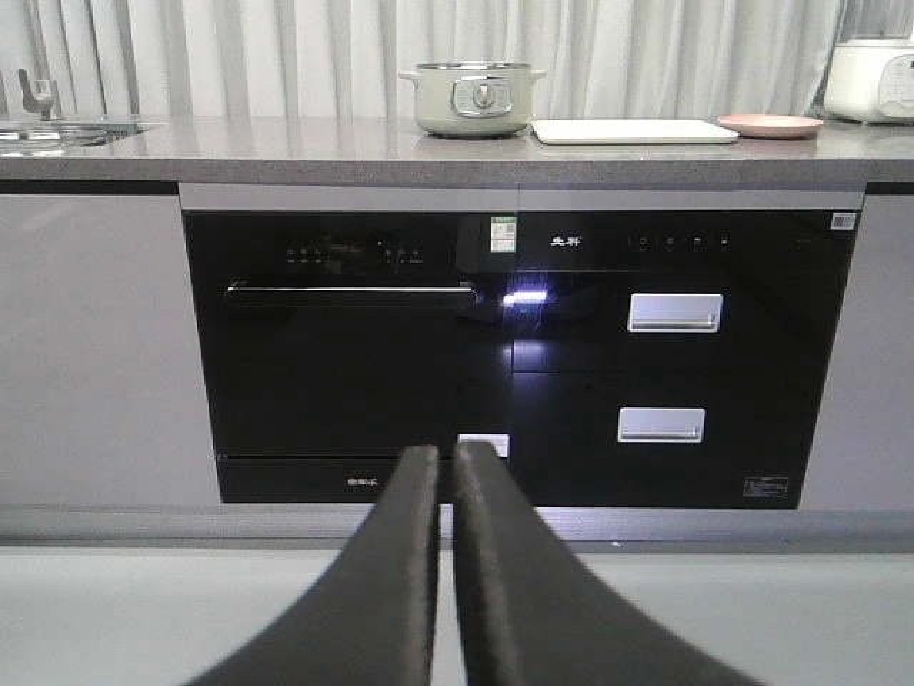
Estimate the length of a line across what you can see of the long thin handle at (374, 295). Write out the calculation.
Actual span ≈ 45.6 cm
Edges: (224, 294), (480, 296)
Span in the image = √((480 − 224)² + (296 − 294)²) = 256 px
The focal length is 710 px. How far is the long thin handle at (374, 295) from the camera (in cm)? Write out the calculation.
Depth = focal length × actual span / span in the image = 710 × 45.6 / 256 = 126.5 cm
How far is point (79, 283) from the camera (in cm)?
128.0
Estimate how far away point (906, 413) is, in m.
1.358
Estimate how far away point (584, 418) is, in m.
1.380
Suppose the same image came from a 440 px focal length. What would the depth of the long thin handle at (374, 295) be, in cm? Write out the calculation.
Depth = focal length × actual span / span in the image = 440 × 45.6 / 256 = 78.4 cm
